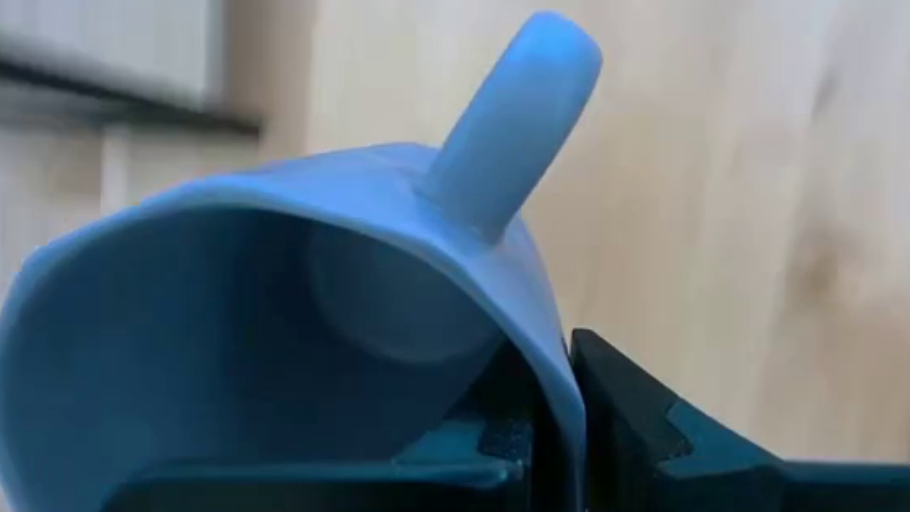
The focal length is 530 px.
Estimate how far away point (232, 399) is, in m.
0.119
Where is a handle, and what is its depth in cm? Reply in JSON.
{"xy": [512, 121], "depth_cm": 7.8}
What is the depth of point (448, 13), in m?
0.243
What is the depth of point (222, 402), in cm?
11.7
